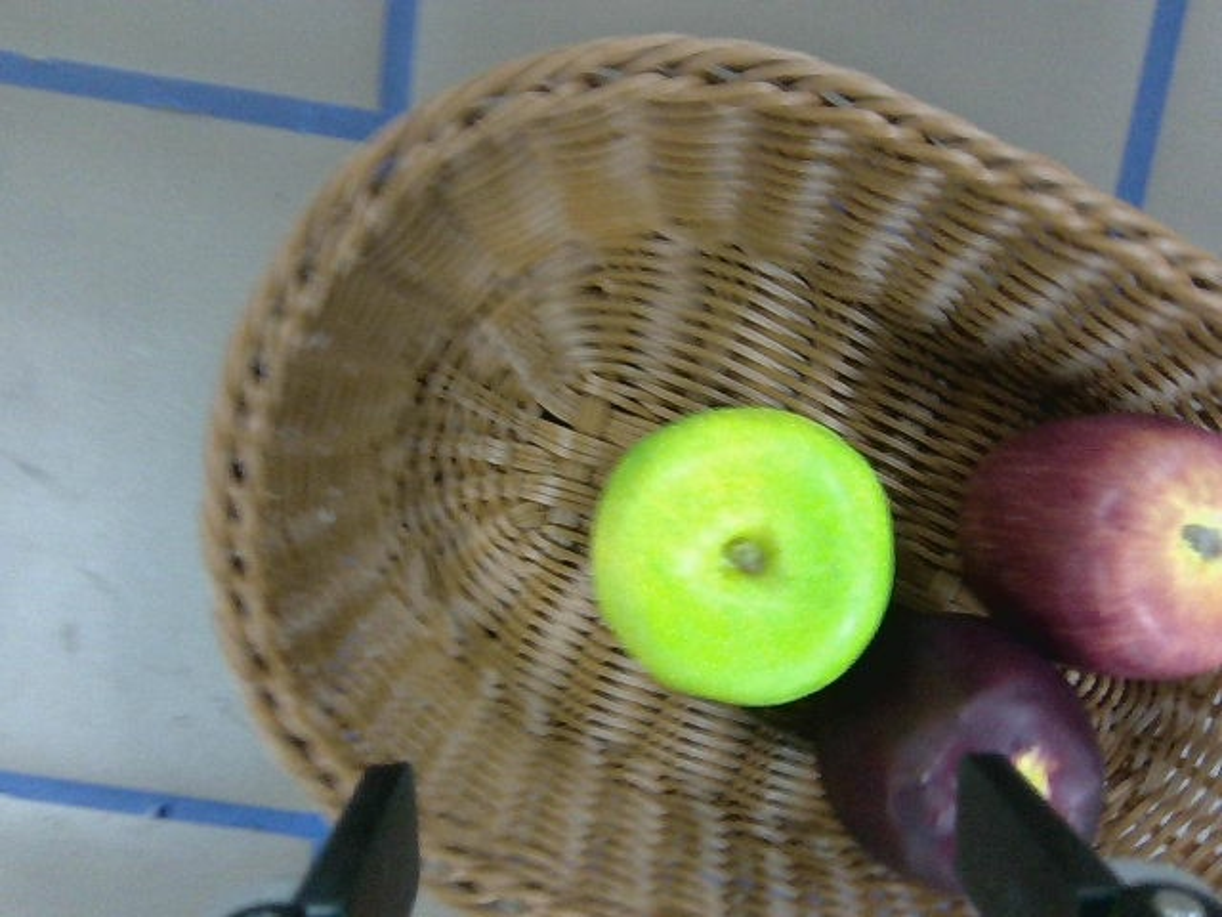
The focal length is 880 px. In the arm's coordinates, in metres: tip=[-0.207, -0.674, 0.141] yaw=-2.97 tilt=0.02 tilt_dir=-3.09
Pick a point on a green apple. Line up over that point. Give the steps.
Green apple: pixel (743, 554)
Where the gripper would land: (658, 657)
Error right in the picture ≈ 0.022 m
Error up in the picture ≈ 0.029 m
Picture right, in the arm's axes = (cos(yaw), sin(yaw)) = (cos(-2.97), sin(-2.97)) = (-0.985, -0.171)
Picture up, in the arm's axes = (-sin(yaw), cos(yaw)) = (0.171, -0.985)
Move = error right × picture right + error up × picture up = 0.022 × (-0.985, -0.171) + 0.029 × (0.171, -0.985) = (-0.017, -0.032) m
New position = tip + move = (-0.207, -0.674) + (-0.017, -0.032) = (-0.224, -0.706) m
Distance to move = √((-0.017)² + (-0.032)²) = 0.036 m
Lined up before moving (within 0.02 m)? 0.036 ≥ 0.02, so no
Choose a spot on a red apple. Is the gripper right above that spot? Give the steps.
Red apple: pixel (1108, 549)
Where the gripper would land: (658, 657)
Error right in the picture ≈ 0.113 m
Error up in the picture ≈ 0.029 m
Picture right, in the arm's axes = (cos(yaw), sin(yaw)) = (cos(-2.97), sin(-2.97)) = (-0.985, -0.171)
Picture up, in the arm's axes = (-sin(yaw), cos(yaw)) = (0.171, -0.985)
Move = error right × picture right + error up × picture up = 0.113 × (-0.985, -0.171) + 0.029 × (0.171, -0.985) = (-0.106, -0.048) m
New position = tip + move = (-0.207, -0.674) + (-0.106, -0.048) = (-0.313, -0.722) m
Distance to move = √((-0.106)² + (-0.048)²) = 0.116 m
Lined up (within 0.02 m)? 0.116 ≥ 0.02, so no
